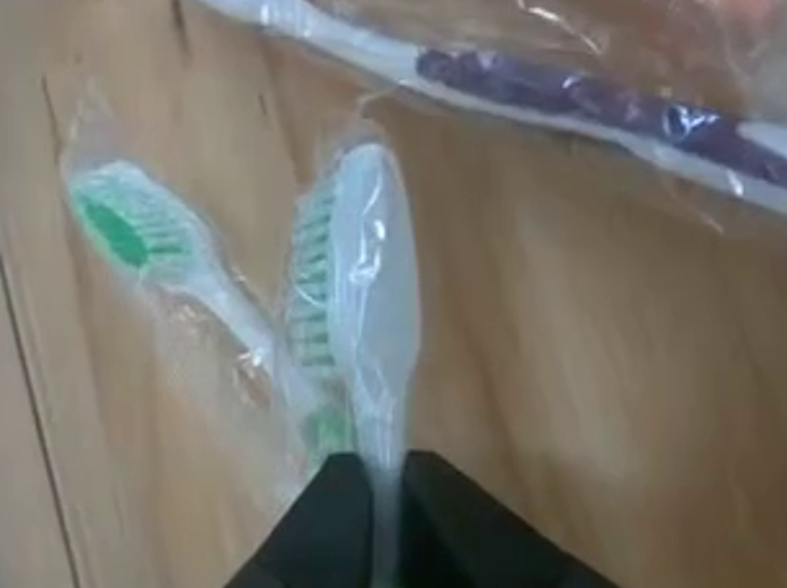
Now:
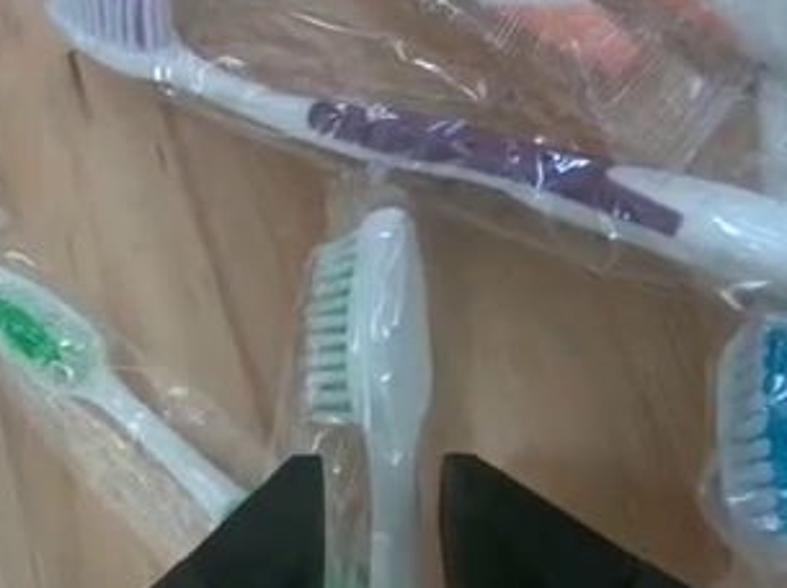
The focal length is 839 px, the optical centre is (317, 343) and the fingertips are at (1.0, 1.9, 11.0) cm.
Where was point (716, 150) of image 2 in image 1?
out of view
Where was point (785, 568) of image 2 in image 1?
out of view
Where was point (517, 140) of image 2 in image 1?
[640, 93]
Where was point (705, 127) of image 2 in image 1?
out of view
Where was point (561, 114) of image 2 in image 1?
[690, 67]
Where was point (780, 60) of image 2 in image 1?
out of view
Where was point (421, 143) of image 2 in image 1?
[537, 94]
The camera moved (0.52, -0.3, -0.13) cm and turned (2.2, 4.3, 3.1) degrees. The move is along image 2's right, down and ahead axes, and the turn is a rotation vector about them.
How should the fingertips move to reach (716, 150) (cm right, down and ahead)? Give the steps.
In image 1: out of view, so can't triangulate
Depth by eye: about 10.8 cm
Right of the camera = (x - centre x) * depth / focal length = (716 - 317) * 10.8 / 839 = 5.1 cm
Down from the camera = (y - centre y) * depth / focal length = (150 - 343) * 10.8 / 839 = -2.5 cm
Offset = (right, down, depth) - fingertips = (5.1, -2.5, 10.8) - (1.0, 1.9, 11.0) = (4.1, -4.4, -0.2) cm
Between the fingers? no
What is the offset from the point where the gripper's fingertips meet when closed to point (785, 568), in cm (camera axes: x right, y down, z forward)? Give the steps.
In image 1: out of view, so can't triangulate
Depth by eye: about 9.5 cm
Right of the camera = (x - centre x) * depth / focal length = (785 - 317) * 9.5 / 839 = 5.3 cm
Down from the camera = (y - centre y) * depth / focal length = (568 - 343) * 9.5 / 839 = 2.5 cm
Offset = (right, down, depth) - fingertips = (5.3, 2.5, 9.5) - (1.0, 1.9, 11.0) = (4.3, 0.6, -1.5) cm
Between the fingers? maybe
